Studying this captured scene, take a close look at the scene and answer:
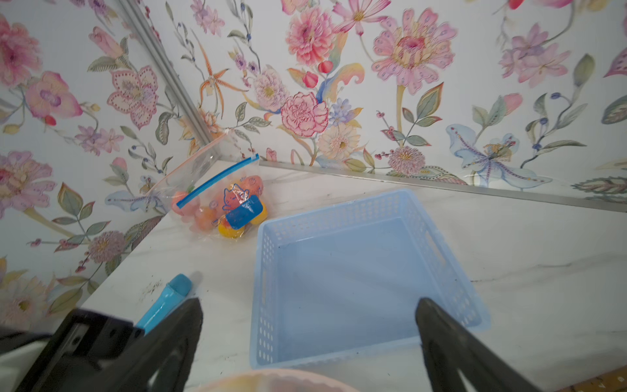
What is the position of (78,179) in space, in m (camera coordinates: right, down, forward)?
(-0.600, -0.020, 0.576)

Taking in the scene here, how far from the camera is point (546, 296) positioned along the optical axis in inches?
14.03

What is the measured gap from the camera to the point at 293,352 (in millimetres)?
384

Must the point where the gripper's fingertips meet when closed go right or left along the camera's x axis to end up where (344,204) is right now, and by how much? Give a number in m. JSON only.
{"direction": "right", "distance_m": 0.081}

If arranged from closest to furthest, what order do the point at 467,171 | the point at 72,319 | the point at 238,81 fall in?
the point at 72,319 → the point at 467,171 → the point at 238,81

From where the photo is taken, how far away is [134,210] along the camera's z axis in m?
0.702

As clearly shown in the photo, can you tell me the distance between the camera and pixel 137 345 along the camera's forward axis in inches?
2.71

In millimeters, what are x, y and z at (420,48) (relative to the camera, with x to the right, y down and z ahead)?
(225, -256, 431)

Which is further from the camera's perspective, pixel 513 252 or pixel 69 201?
pixel 69 201

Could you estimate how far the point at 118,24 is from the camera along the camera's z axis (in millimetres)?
604

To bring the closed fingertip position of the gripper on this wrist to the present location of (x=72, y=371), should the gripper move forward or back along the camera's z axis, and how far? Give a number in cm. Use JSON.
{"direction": "forward", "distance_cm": 6.1}

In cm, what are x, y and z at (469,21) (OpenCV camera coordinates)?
(28.3, -26.8, 37.9)

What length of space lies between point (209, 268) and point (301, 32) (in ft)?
1.853

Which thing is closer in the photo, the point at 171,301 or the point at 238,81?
the point at 171,301

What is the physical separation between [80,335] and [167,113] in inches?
29.01

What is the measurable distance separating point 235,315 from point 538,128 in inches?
27.98

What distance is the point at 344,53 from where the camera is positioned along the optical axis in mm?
489

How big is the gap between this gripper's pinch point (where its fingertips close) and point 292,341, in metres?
0.367

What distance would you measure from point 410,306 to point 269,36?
2.024 feet

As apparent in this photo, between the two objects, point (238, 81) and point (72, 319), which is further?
point (238, 81)

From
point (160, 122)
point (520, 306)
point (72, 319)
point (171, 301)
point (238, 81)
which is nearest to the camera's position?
point (72, 319)

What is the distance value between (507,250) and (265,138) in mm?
674

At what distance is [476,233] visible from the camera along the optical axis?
0.452 metres

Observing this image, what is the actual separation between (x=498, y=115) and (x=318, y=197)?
433 mm

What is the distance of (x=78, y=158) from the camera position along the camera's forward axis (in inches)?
22.47

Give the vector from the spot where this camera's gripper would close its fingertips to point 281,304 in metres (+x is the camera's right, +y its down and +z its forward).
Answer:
(-0.051, 0.171, 0.350)

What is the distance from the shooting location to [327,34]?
47.8cm
